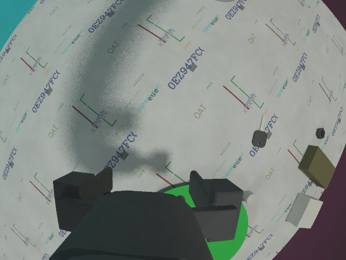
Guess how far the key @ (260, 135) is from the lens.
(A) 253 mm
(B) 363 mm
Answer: A
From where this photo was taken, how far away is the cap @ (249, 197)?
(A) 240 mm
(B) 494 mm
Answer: A
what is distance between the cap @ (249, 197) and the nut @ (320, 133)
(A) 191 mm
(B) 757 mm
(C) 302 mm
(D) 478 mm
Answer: A
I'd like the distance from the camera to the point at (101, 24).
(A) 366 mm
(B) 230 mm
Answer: B
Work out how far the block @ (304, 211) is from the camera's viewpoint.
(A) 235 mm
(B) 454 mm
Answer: A
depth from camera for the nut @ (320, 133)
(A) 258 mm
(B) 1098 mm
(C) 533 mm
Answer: A
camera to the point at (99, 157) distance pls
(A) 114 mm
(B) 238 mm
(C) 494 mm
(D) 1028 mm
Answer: B
